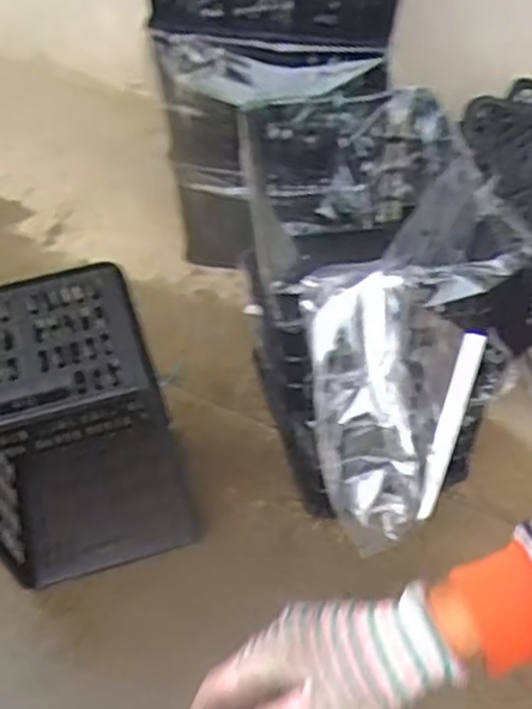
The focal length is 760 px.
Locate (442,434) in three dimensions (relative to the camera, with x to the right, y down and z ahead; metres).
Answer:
(0.240, 0.109, 1.014)

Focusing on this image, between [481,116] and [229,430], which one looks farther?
[481,116]

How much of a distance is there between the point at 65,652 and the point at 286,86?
1.146 meters

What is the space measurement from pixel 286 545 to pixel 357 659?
1123 mm

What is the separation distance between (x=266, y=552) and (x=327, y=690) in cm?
112.9

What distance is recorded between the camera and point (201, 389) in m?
1.667

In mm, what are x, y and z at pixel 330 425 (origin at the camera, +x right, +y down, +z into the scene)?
(95, 107, 1111)

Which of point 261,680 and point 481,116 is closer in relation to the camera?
point 261,680

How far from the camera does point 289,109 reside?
137.6 cm

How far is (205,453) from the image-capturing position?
61.64 inches

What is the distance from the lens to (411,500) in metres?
0.995

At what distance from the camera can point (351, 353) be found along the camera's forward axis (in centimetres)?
104.6

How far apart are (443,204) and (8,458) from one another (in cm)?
93.4

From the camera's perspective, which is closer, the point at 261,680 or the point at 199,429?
the point at 261,680

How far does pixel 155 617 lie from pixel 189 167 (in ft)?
3.094

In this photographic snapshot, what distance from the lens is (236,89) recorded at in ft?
5.109

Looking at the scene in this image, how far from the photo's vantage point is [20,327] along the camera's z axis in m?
1.238

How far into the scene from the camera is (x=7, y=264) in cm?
201.4

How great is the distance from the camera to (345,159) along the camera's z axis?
144.4 cm

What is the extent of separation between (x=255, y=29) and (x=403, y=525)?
1011 millimetres

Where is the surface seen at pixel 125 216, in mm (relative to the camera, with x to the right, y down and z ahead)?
(-361, -349, 2039)

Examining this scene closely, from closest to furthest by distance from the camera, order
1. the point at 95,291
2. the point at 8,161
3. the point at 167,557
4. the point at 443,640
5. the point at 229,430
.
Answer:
the point at 443,640 < the point at 95,291 < the point at 167,557 < the point at 229,430 < the point at 8,161

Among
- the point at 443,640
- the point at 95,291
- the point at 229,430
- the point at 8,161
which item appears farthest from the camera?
the point at 8,161
